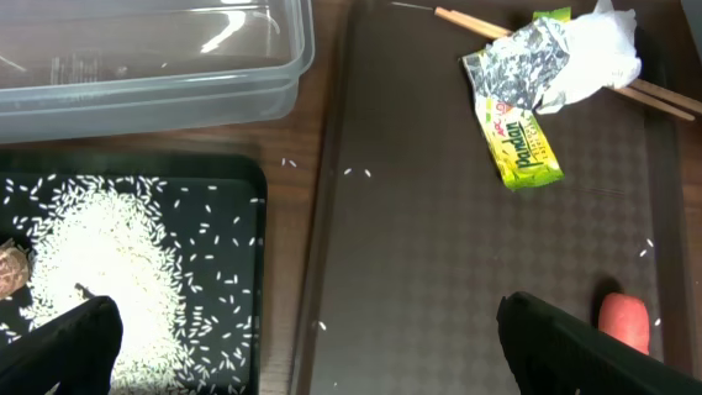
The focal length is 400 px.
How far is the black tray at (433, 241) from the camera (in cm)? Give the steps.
True size ≈ 31.6 cm
Edge pixels: (320, 188), (680, 188)
Size in pixels = 680 - 320 = 360 px
Depth = focal length × true size / size in pixels = 400 × 31.6 / 360 = 35.1 cm
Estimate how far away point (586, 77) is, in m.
0.33
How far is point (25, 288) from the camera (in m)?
0.30
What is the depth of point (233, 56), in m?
0.36
